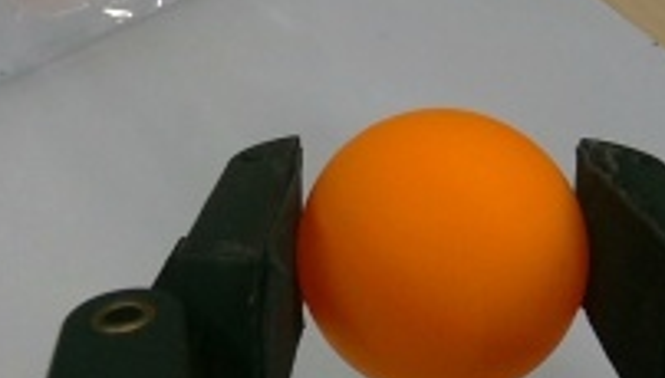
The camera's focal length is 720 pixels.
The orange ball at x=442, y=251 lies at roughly 7.6 centimetres from the camera.
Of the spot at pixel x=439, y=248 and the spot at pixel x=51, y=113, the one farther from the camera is the spot at pixel x=51, y=113.
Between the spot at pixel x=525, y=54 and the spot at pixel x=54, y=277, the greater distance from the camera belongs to the spot at pixel x=525, y=54.
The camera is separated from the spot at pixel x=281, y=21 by 31.0 centimetres.
